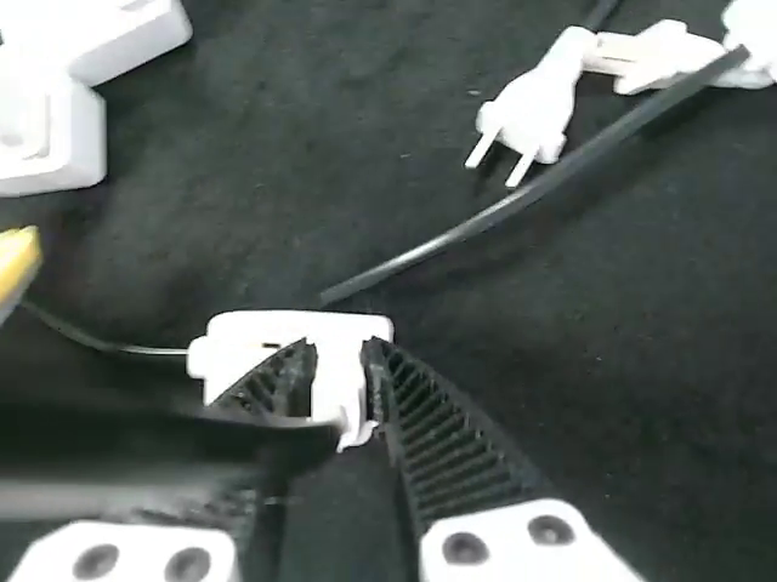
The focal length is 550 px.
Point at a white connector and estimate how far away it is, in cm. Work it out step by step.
Position in the image: (527, 118)
Opposite edges: (499, 93), (571, 115)
Apparent size = √((571 − 499)² + (115 − 93)²) = 75 px
Real size ≈ 2.1 cm
Depth = focal length × real size ÷ apparent size = 550 × 2.1 ÷ 75 = 15.4 cm
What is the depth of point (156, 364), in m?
0.17
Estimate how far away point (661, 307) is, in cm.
15.6
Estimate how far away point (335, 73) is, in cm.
17.3
